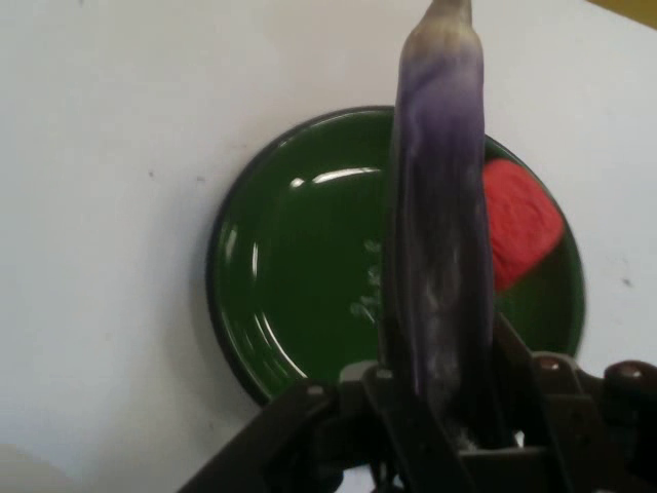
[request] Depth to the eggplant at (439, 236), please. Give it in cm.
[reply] 17.1 centimeters.
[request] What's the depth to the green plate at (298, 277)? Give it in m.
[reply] 0.380 meters.
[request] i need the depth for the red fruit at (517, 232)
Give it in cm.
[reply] 36.6 centimeters.
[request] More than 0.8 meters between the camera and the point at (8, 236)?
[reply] Nope.
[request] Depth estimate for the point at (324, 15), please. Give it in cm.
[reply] 45.9 centimeters.
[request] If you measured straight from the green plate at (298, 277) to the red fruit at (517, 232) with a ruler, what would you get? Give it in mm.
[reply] 133 millimeters.
